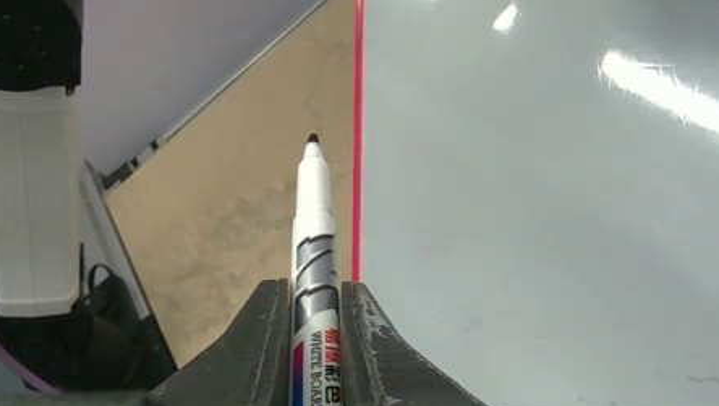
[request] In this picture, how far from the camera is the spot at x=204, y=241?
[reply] Around 645 millimetres.
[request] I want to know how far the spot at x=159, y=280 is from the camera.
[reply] Around 646 millimetres.
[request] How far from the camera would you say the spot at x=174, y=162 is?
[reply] Around 733 millimetres.
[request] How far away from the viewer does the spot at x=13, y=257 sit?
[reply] Around 437 millimetres.
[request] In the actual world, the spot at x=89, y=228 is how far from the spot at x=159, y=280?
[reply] Around 141 millimetres.
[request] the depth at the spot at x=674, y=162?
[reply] Around 349 millimetres.
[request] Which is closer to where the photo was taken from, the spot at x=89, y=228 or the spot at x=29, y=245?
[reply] The spot at x=29, y=245.
